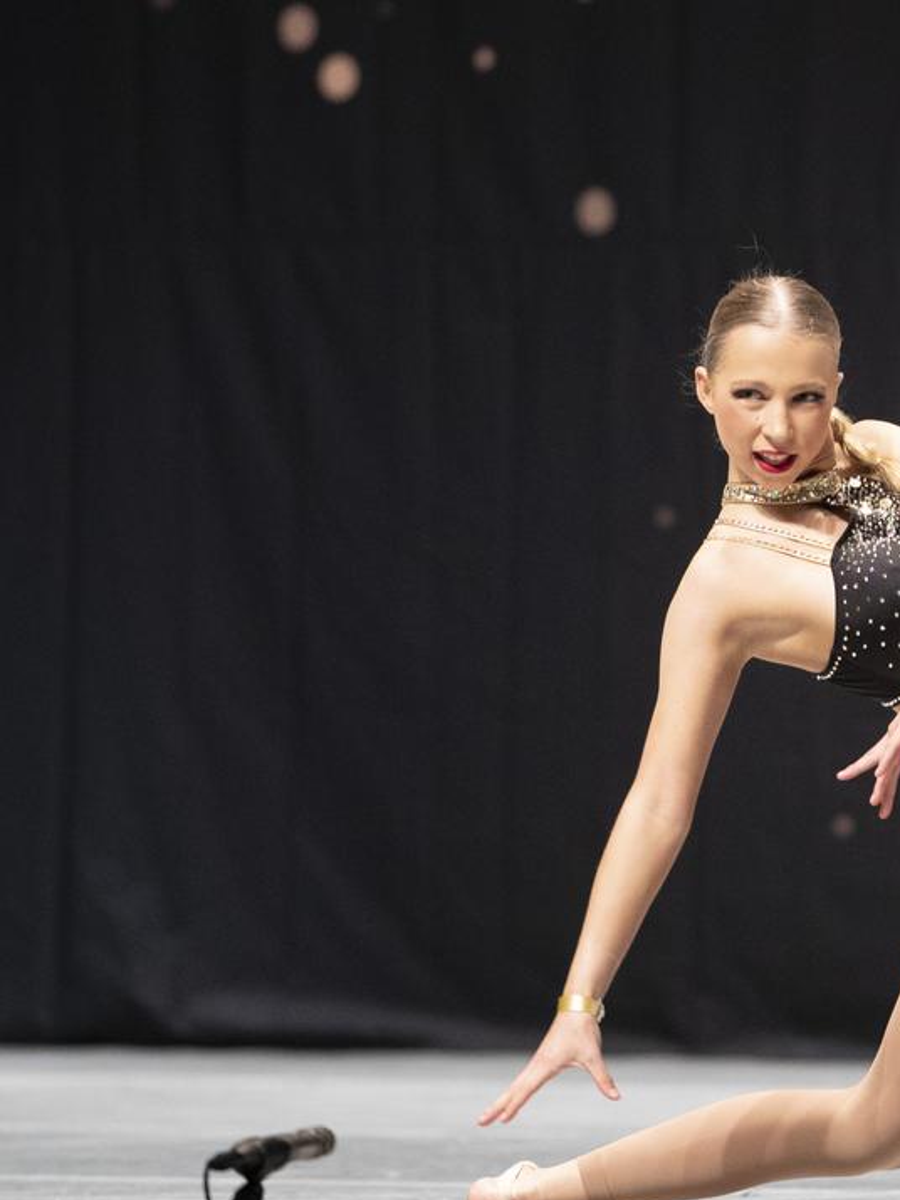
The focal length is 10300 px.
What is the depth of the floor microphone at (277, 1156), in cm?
953.7
